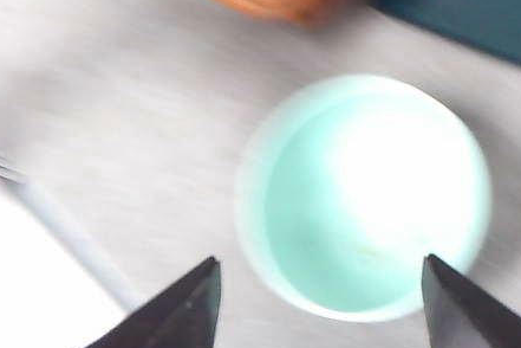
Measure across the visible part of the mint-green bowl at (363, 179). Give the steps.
Real span ≈ 12.6 cm
Edge pixels: (325, 316), (400, 82)
Apparent span = √((400 − 325)² + (316 − 82)²) = 246 px
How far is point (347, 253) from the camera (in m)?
0.307
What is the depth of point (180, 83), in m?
0.410
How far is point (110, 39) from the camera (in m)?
0.462
